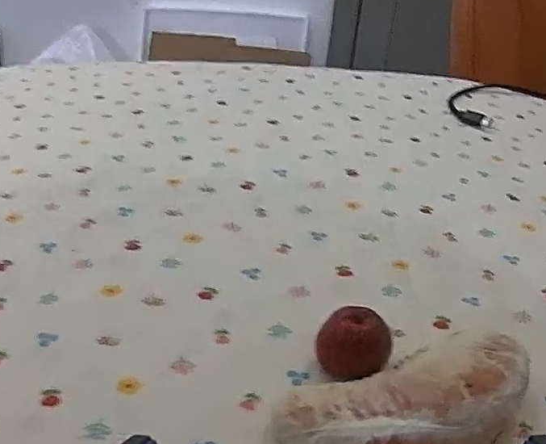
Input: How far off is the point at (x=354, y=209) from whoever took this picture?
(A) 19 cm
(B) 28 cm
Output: (B)
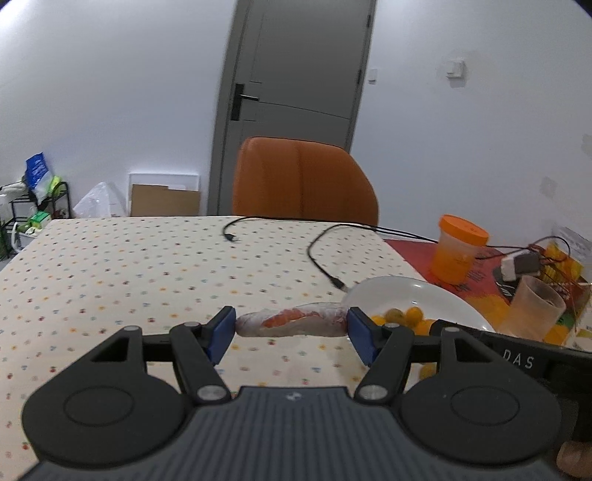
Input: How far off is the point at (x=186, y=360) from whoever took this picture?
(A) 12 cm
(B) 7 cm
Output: (B)
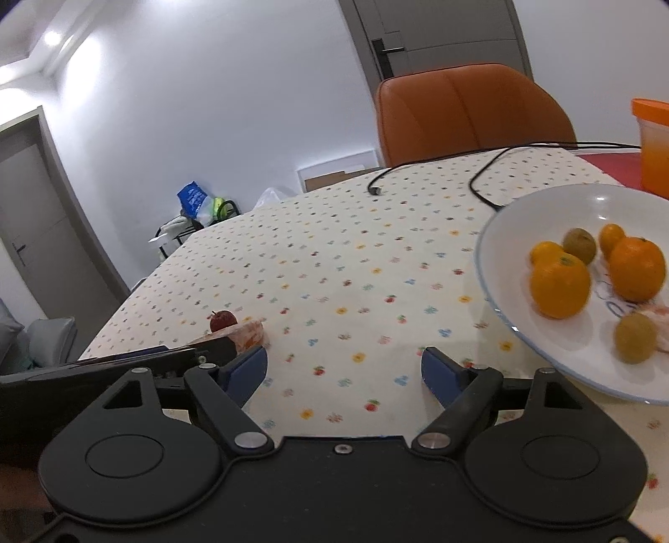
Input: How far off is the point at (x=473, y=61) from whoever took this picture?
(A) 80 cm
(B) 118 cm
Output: (B)
